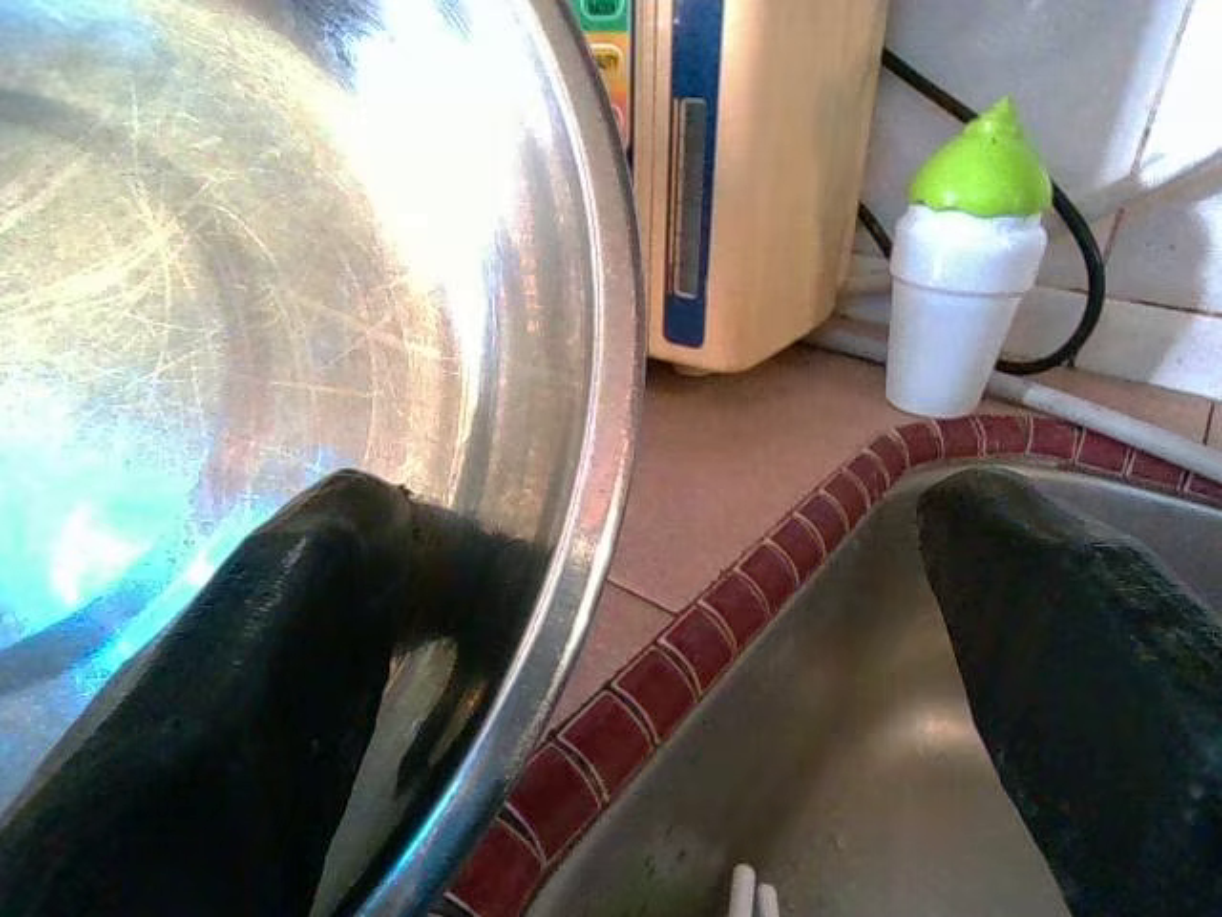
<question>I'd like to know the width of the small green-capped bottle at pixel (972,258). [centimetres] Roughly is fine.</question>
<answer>About 6 centimeters.</answer>
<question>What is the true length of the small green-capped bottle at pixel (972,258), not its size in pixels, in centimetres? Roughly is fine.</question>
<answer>About 11 centimeters.</answer>
